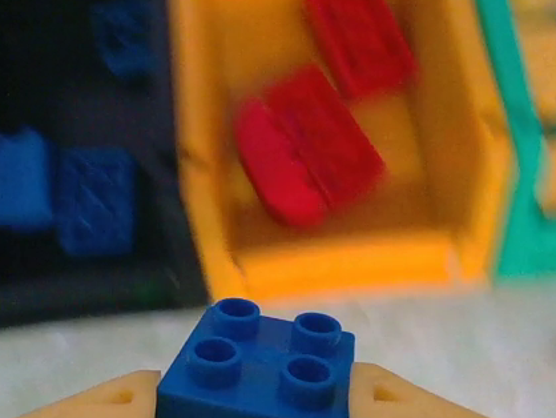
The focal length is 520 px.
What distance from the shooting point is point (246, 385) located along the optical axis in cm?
8.1

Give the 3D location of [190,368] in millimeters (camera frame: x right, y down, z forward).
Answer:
(-13, 25, 80)

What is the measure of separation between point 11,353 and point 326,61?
221 millimetres

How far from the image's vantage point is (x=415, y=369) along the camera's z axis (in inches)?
10.11

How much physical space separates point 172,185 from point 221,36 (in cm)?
12.8

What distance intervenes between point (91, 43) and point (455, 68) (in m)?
0.200

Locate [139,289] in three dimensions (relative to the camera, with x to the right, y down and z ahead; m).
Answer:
(-0.061, 0.035, 0.226)

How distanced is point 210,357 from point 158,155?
126 millimetres

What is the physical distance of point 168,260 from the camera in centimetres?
22.3

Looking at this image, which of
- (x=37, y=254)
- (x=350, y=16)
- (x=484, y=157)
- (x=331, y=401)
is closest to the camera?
(x=331, y=401)

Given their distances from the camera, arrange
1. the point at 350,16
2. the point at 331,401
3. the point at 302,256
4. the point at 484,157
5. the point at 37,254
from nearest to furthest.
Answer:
1. the point at 331,401
2. the point at 484,157
3. the point at 302,256
4. the point at 350,16
5. the point at 37,254

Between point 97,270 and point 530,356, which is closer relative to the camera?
point 97,270

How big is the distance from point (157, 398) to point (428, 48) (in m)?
0.211

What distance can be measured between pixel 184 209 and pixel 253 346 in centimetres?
11.1

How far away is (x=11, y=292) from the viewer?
0.223 meters

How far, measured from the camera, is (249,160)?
0.242 m

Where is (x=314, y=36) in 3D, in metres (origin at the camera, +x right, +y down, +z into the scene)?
(0.019, -0.090, 0.274)

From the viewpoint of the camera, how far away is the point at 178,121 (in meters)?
0.201

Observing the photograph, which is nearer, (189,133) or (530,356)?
(189,133)

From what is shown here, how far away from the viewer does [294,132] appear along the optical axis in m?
0.259

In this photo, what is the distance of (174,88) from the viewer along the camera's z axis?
8.04 inches

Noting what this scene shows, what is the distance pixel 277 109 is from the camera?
259 millimetres

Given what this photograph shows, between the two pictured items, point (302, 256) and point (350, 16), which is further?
point (350, 16)
